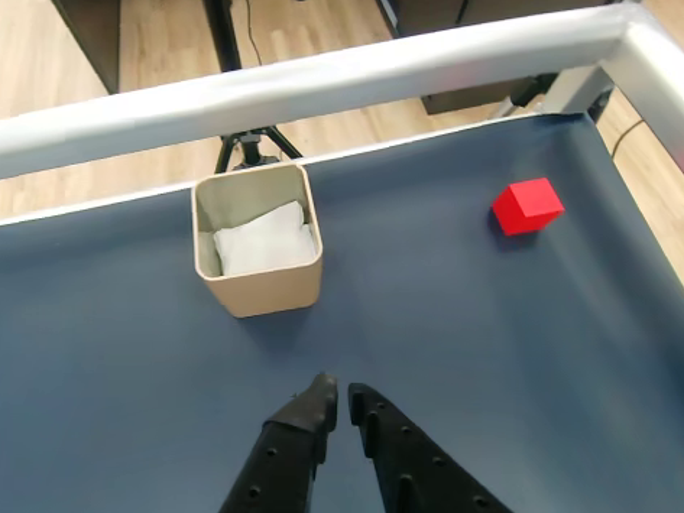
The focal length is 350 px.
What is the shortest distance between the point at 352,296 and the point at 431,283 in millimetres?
60

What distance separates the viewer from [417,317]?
0.884 ft

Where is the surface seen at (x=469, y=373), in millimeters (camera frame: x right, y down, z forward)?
(86, 82, 257)

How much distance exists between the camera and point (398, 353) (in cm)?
25.8

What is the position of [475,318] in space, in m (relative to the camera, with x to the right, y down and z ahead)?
(0.094, 0.046, 0.272)

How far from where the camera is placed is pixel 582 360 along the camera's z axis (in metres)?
0.267

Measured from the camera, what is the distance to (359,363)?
252mm

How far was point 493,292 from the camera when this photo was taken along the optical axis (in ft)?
0.923

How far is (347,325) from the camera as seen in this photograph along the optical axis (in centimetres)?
26.2

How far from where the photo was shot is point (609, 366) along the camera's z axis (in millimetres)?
267

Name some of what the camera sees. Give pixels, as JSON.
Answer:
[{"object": "red cube", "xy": [528, 205]}, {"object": "white frame rail", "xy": [268, 87]}, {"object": "box", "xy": [262, 288]}]

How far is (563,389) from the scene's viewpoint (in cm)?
25.8

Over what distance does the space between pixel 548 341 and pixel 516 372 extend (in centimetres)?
3.3
